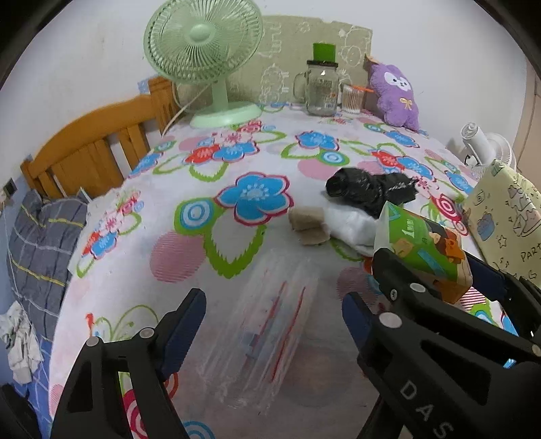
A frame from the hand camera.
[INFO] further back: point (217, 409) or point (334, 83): Point (334, 83).
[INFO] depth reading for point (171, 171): 10.6 in.
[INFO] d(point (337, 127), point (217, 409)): 18.3 in.
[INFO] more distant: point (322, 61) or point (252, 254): Point (322, 61).
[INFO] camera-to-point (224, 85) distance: 14.5 in.
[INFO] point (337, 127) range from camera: 14.6 in.
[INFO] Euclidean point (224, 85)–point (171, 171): 10.5 in.
